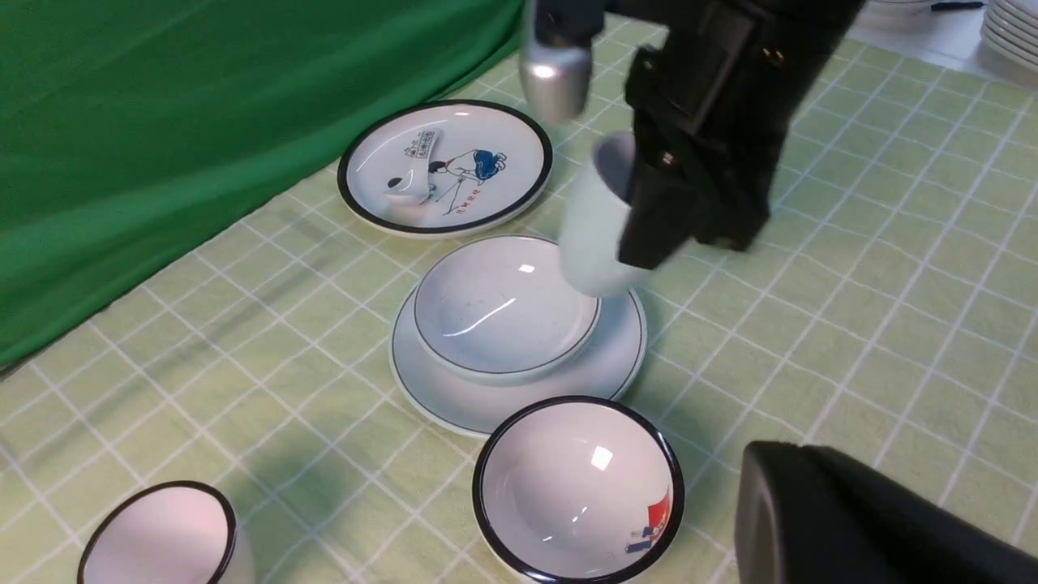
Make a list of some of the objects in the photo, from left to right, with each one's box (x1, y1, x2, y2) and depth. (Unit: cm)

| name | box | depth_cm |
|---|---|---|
| green cloth | [0, 0, 522, 365] | 56.2 |
| white plate | [337, 100, 552, 239] | 67.4 |
| white ceramic spoon | [384, 129, 440, 207] | 64.7 |
| white plate | [389, 290, 647, 439] | 50.7 |
| white bowl | [414, 235, 601, 385] | 53.8 |
| white bowl | [473, 396, 684, 584] | 42.8 |
| white plate | [981, 21, 1038, 72] | 72.1 |

